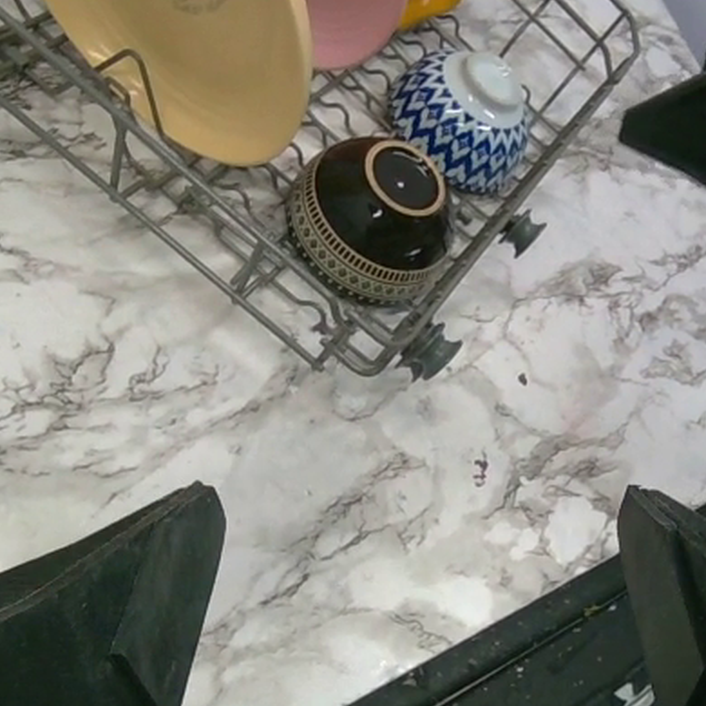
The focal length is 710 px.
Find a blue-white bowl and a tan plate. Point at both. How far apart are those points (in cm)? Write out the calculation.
Blue-white bowl: at (458, 100), depth: about 50.0 cm
Tan plate: at (221, 40), depth: about 37.9 cm
Gap in the image plane: about 13.1 cm
Depth gap = 50.0 - 37.9 = 12.1 cm
Straight-line distance = sqrt(gap in the image plane^2 + depth gap^2) = sqrt(13.1^2 + 12.1^2) = 17.8 cm
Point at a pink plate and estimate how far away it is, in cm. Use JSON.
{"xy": [355, 8], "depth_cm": 44.7}
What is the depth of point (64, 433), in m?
0.35
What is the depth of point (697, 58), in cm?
84.3
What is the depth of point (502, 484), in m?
0.47
